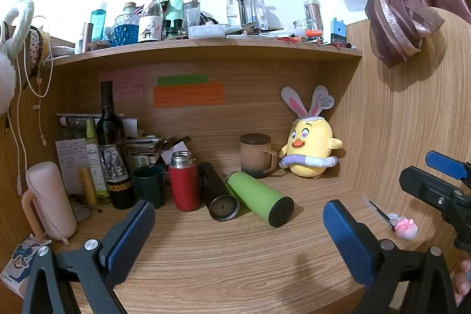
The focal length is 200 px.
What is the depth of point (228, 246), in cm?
32.0
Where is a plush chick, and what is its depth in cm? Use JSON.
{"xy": [311, 140], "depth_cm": 52.7}
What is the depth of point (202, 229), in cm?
36.6
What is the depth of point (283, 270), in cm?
26.0
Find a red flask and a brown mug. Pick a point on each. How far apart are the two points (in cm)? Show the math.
Red flask: pixel (183, 168), depth ≈ 39.3 cm
Brown mug: pixel (258, 159), depth ≈ 55.7 cm
Offset across the image ≈ 16.6 cm
Depth offset = 55.7 − 39.3 = 16.4 cm
Total distance = √(offset across the image² + depth offset²) = √(16.6² + 16.4²) = 23.3 cm
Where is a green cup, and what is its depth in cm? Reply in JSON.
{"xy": [273, 207], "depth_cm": 34.7}
